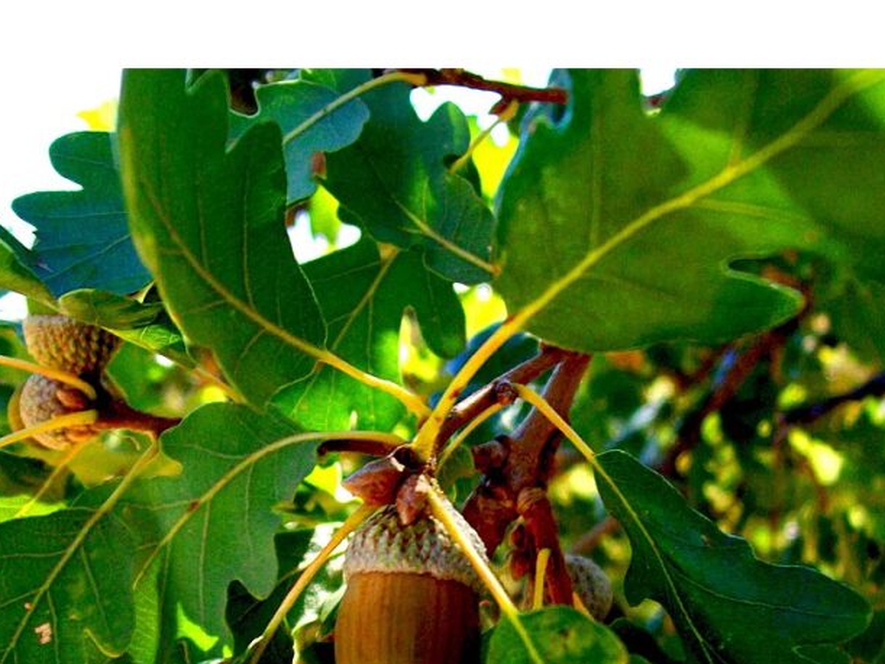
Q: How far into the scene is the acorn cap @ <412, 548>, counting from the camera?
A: 20.4 centimeters
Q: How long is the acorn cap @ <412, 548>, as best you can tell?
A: 1.5 centimeters
